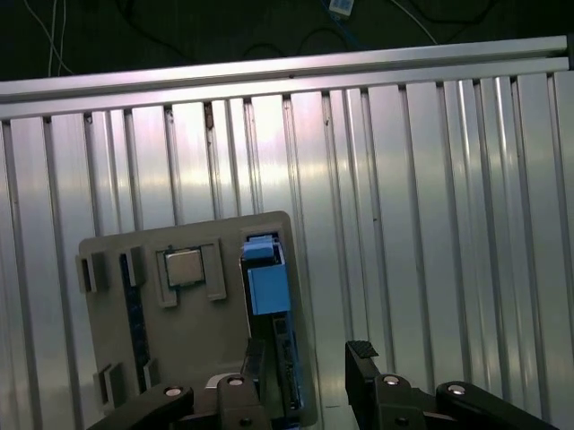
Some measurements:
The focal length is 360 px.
Query: camera distance: the spot at pixel (213, 165) less than the disk at (268, 292)?
A. Yes B. No
Result: B
Query: camera distance: the table at (430, 179) less than the spot at pixel (39, 30)?
A. No B. Yes
Result: B
Query: camera distance: the dark floor at (179, 36) less than the fixture at (188, 349)?
A. No B. Yes
Result: A
Query: camera distance: the spot at pixel (462, 385) less than the chip at (185, 266)?
A. No B. Yes
Result: B
Query: camera distance: the spot at pixel (234, 100) less than the spot at pixel (379, 416)?
A. No B. Yes
Result: A
Query: distance from the disk at (268, 292) to the chip at (185, 266)?
A. 321 mm B. 164 mm
Result: B
Query: What distance is the spot at pixel (349, 245) from the camera at?
A. 191 mm B. 364 mm
Result: B
Query: Work out how far the table at (430, 179) is from the fixture at (188, 349).
A. 137 mm B. 299 mm C. 63 mm
Result: B
